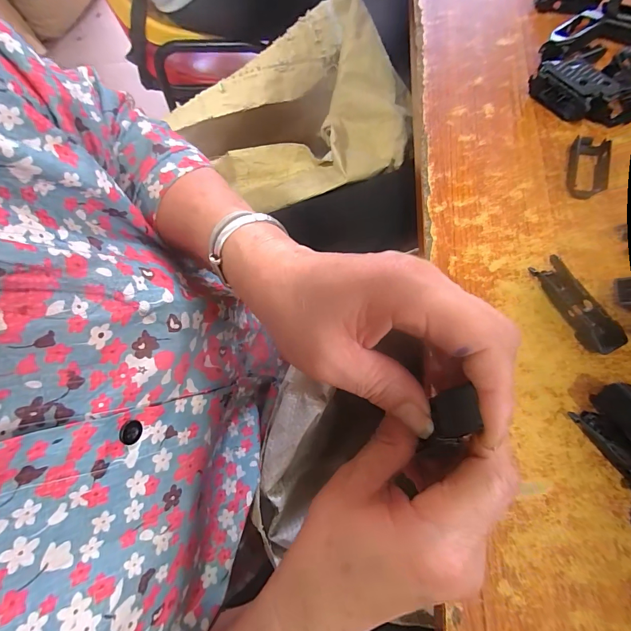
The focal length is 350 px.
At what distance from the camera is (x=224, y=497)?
0.895ft

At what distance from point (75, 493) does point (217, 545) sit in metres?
0.140

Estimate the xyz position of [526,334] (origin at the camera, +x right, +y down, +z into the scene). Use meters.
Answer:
(0.141, 0.012, 0.230)

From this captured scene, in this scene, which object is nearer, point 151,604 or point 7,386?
point 7,386

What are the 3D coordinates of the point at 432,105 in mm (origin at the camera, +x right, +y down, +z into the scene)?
(98, -177, 290)

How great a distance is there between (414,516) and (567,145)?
29.1 centimetres

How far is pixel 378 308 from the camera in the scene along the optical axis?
5.66 inches

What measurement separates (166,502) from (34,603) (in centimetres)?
6.0

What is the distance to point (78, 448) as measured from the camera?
0.505ft

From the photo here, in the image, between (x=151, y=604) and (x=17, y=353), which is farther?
(x=151, y=604)

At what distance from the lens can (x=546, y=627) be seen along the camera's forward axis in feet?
0.611

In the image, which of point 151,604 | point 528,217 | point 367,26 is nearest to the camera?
point 151,604

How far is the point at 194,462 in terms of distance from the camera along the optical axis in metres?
0.208

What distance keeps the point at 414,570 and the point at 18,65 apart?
0.290 m

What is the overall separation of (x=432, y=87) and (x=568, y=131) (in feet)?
0.371

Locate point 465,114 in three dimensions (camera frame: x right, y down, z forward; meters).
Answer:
(0.124, -0.165, 0.284)

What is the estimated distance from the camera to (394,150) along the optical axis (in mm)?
466

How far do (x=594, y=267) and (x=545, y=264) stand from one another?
3.0cm

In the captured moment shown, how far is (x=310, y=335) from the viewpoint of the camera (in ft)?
0.505

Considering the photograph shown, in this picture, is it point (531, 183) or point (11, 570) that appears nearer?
point (11, 570)

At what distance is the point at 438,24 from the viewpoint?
1.026ft

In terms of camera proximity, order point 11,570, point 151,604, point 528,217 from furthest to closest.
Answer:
point 528,217 → point 151,604 → point 11,570

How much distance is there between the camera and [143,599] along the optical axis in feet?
0.567
